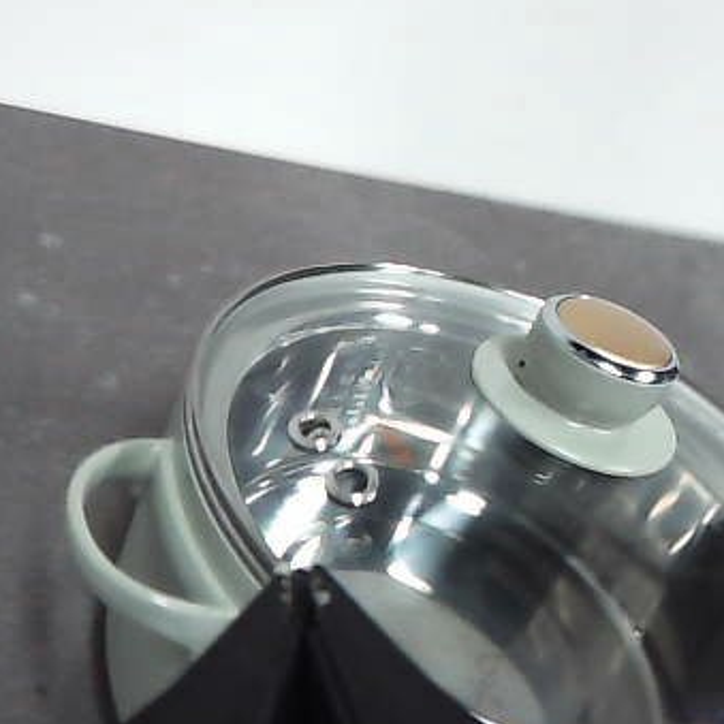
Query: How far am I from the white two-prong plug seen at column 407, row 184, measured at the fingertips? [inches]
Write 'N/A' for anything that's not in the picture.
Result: N/A
